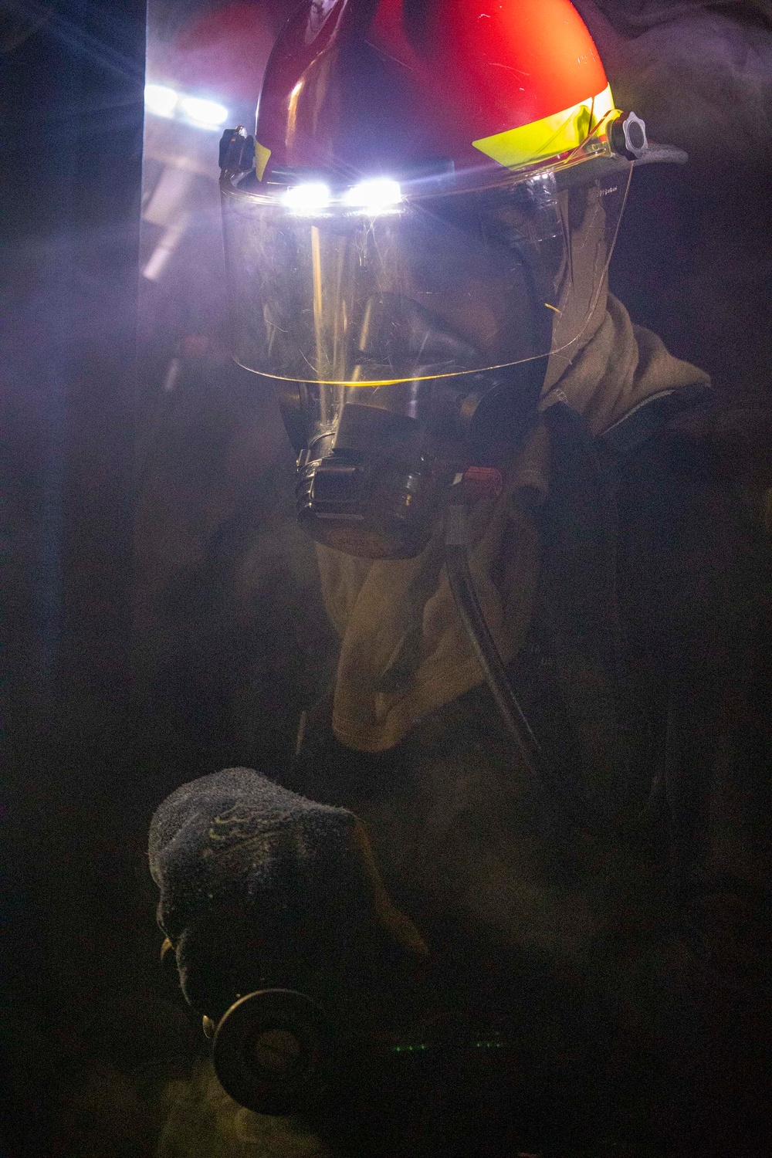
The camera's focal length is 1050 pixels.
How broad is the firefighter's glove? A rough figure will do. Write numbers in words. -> fifteen centimetres
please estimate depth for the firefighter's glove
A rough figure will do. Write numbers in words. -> sixty-four centimetres
